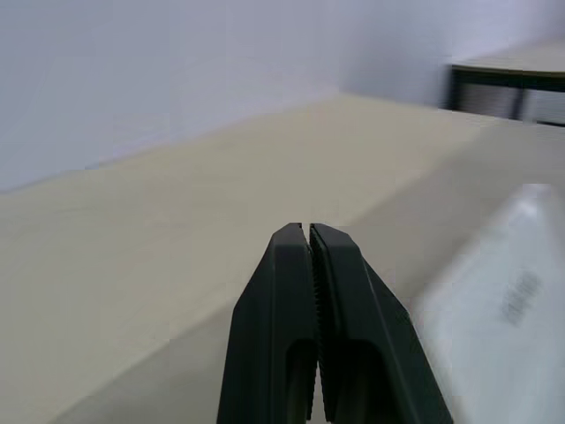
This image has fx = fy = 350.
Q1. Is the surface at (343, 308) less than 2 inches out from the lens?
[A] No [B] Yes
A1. [A] No

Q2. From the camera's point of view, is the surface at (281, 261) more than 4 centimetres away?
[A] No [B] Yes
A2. [B] Yes

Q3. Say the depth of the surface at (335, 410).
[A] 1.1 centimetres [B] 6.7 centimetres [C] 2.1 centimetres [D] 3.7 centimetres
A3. [B] 6.7 centimetres

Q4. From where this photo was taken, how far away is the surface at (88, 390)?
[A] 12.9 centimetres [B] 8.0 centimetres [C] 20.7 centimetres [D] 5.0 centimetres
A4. [C] 20.7 centimetres

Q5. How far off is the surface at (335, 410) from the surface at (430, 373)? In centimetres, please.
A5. 2.1 centimetres

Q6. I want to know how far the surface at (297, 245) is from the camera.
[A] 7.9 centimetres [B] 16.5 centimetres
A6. [A] 7.9 centimetres

